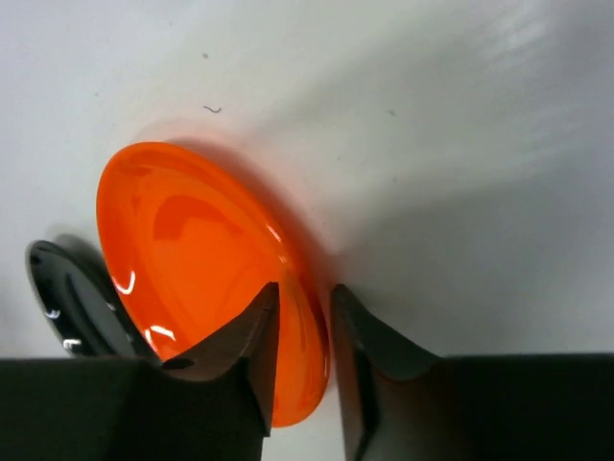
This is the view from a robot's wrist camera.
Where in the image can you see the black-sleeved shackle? The camera can't see the black-sleeved shackle from here.
How far back from the lens is the orange plate at (192,251)? Answer in a sentence. The camera is 7.0 inches from the orange plate at (192,251).
Camera-to-point at (385,70) range? Tell me briefly. About 4.1 inches from the camera.
How much is the distance from the point at (114,205) to the point at (304,417)? Answer in a sentence. The distance is about 5.3 inches.
